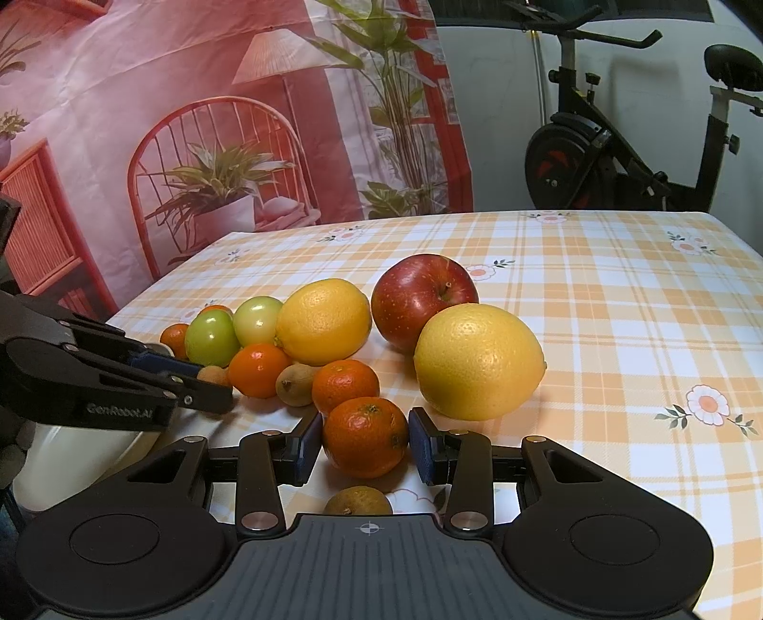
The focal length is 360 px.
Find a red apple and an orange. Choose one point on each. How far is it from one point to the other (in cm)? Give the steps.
Red apple: at (422, 285), depth ≈ 19.6 cm
Orange: at (366, 431), depth ≈ 13.1 cm
Gap across the image ≈ 7.1 cm
Depth gap = 19.6 - 13.1 = 6.5 cm
Straight-line distance = sqrt(gap across the image^2 + depth gap^2) = sqrt(7.1^2 + 6.5^2) = 9.6 cm
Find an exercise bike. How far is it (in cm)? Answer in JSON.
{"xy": [571, 170], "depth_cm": 102.3}
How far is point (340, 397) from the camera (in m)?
0.180
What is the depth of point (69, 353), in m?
0.124
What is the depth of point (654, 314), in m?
0.190
